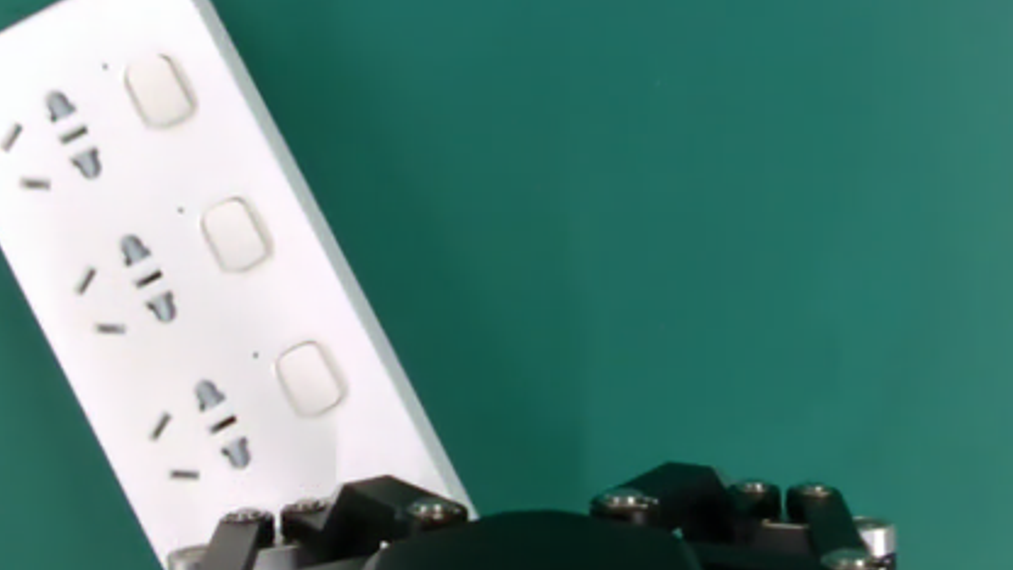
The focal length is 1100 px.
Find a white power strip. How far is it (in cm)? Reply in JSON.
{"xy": [247, 398], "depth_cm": 28.7}
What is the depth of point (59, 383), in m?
0.313
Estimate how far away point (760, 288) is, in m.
0.315
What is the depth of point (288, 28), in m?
0.316
